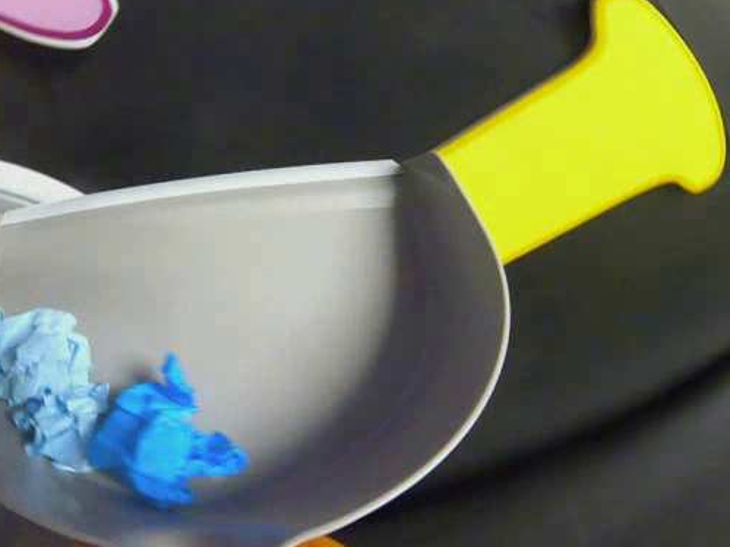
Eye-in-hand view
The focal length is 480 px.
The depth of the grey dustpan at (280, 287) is 168 mm.
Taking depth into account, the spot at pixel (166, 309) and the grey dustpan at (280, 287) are 43 mm apart.
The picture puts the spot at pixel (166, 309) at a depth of 156 mm.
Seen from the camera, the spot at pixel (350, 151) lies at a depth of 322 mm.
